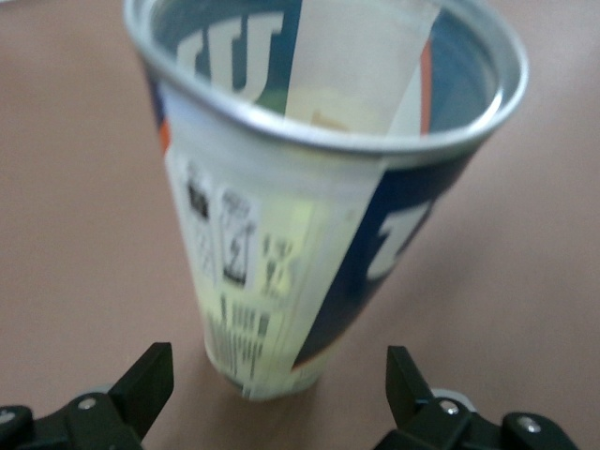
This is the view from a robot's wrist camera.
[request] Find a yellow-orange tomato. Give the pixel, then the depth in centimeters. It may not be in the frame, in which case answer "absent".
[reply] absent
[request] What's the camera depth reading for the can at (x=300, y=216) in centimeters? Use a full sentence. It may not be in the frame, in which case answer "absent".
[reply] The can at (x=300, y=216) sits 7.9 cm from the camera.
